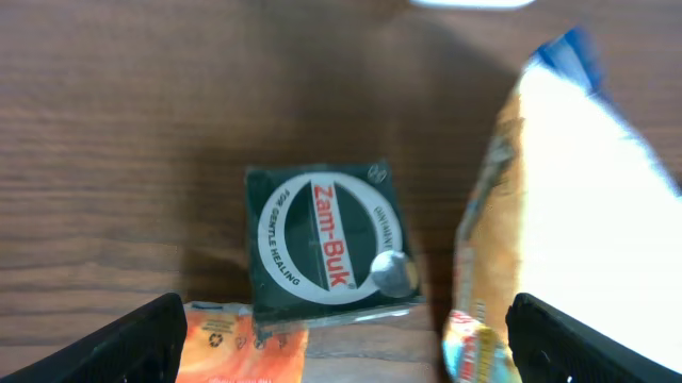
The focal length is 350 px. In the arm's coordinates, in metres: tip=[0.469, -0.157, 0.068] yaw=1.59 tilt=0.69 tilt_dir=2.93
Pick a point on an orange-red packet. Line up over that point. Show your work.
Orange-red packet: at (226, 355)
Where the gripper would land: (327, 305)
Error right in the image ≈ -0.034 m
Error up in the image ≈ -0.018 m
Image right, in the arm's axes = (cos(yaw), sin(yaw)) = (cos(1.59), sin(1.59)) = (-0.019, 1.000)
Image up, in the arm's axes = (-sin(yaw), cos(yaw)) = (-1.000, -0.019)
Move = error right · image right + error up · image up = -0.034 · (-0.019, 1.000) + (-0.018) · (-1.000, -0.019) = (0.019, -0.034) m
Goal = tip + move = (0.469, -0.157) + (0.019, -0.034) = (0.488, -0.191) m
Length of the move = √(0.019² + (-0.034)²) = 0.039 m
Lined up already (within 0.02 m)? 0.039 ≥ 0.02, so no
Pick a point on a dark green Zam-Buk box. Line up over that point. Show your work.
Dark green Zam-Buk box: at (333, 267)
Where the gripper would land: (327, 305)
Error right in the image ≈ 0.001 m
Error up in the image ≈ 0.013 m
Image right, in the arm's axes = (cos(yaw), sin(yaw)) = (cos(1.59), sin(1.59)) = (-0.019, 1.000)
Image up, in the arm's axes = (-sin(yaw), cos(yaw)) = (-1.000, -0.019)
Move = error right · image right + error up · image up = 0.001 · (-0.019, 1.000) + 0.013 · (-1.000, -0.019) = (-0.013, 0.001) m
Goal = tip + move = (0.469, -0.157) + (-0.013, 0.001) = (0.456, -0.156) m
Length of the move = √((-0.013)² + 0.001²) = 0.013 m
Lined up already (within 0.02 m)? 0.013 < 0.02, so yes
